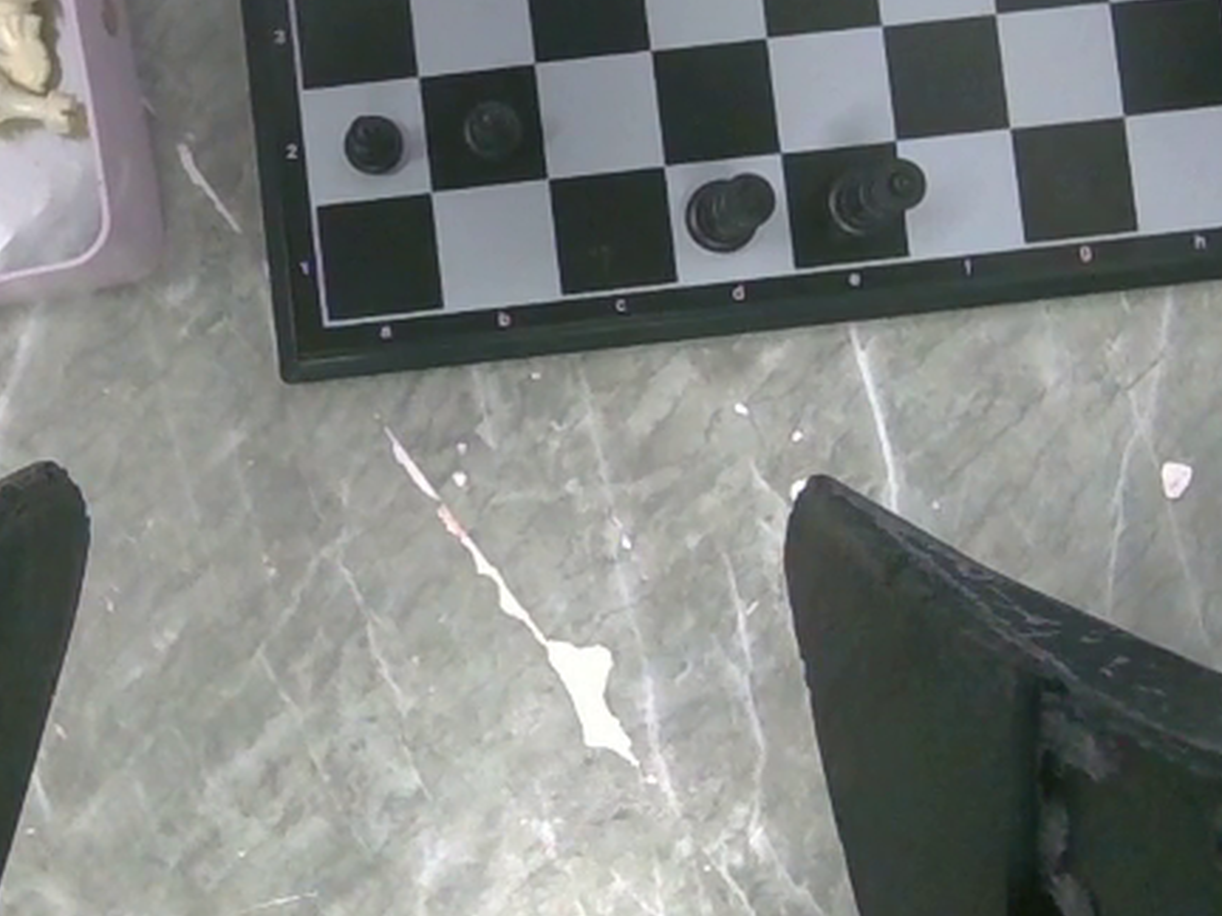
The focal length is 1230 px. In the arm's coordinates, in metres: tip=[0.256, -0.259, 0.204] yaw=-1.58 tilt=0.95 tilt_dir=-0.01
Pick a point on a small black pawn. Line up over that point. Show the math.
Small black pawn: at (728, 210)
Where the gripper would land: (456, 452)
Offset right in the image: about 0.067 m
Offset up in the image: about 0.061 m
Image right, in the arm's axes = (cos(yaw), sin(yaw)) = (cos(-1.58), sin(-1.58)) = (-0.009, -1.000)
Image up, in the arm's axes = (-sin(yaw), cos(yaw)) = (1.000, -0.009)
Move = offset right * image right + offset up * image up = 0.067 * (-0.009, -1.000) + 0.061 * (1.000, -0.009) = (0.060, -0.068) m
Target = tip + move = (0.256, -0.259) + (0.060, -0.068) = (0.316, -0.327) m
Distance to move = sqrt(0.060^2 + (-0.068)^2) = 0.091 m
Lined up to begin with (within 0.02 m)? 0.091 >= 0.02, so no
